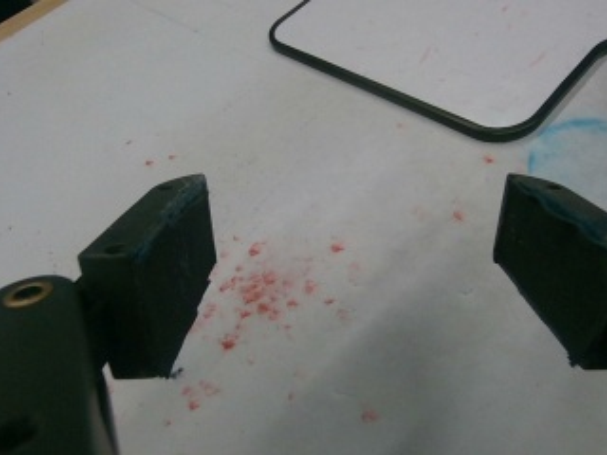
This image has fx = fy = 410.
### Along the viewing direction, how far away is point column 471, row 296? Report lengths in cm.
About 13.0cm.

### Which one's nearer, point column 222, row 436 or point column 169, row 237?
It looks like point column 169, row 237 is nearer.

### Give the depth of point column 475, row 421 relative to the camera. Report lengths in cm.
I'd say 11.1cm.

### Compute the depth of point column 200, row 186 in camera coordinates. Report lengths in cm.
I'd say 10.5cm.

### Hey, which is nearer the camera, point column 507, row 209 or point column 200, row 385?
The nearer one is point column 507, row 209.

